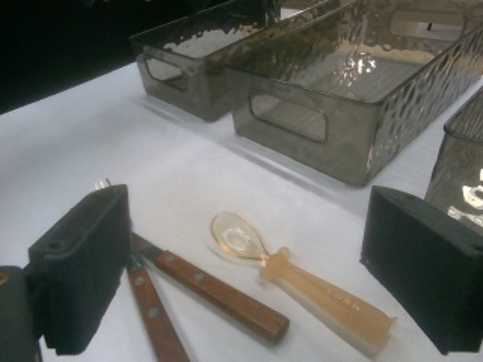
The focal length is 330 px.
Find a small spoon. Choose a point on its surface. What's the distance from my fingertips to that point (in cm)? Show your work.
Where the fingertips would meet: at (242, 200), depth ≈ 11.2 cm
Small spoon: at (359, 323), depth ≈ 17.3 cm
Ahead = object depth − fingertip depth = 17.3 − 11.2 = 6.1 cm
Right of the fingertips ≈ 6.7 cm
Down from the fingertips ≈ 6.9 cm
Total distance = √(ahead² + right² + down²) = √(6.1² + 6.7² + 6.9²) = 11.4 cm
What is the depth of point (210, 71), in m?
0.344
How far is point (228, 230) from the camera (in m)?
0.252
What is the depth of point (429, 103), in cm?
28.4
